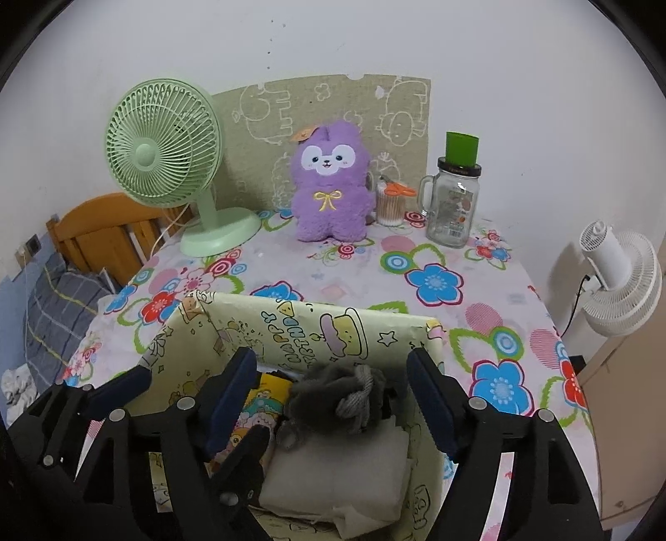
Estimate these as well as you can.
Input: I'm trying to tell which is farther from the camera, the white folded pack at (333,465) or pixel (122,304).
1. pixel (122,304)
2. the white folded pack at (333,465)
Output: 1
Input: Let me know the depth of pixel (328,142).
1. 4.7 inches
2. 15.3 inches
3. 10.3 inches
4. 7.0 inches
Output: 2
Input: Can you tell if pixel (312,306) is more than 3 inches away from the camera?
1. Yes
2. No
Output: 1
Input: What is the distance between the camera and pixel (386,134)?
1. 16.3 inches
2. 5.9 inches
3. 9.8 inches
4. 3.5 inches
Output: 1
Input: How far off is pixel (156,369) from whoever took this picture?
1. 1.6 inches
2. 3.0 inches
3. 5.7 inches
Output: 3
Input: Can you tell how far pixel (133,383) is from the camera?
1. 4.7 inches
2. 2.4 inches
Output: 1
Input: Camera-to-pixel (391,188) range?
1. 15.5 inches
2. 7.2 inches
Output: 1
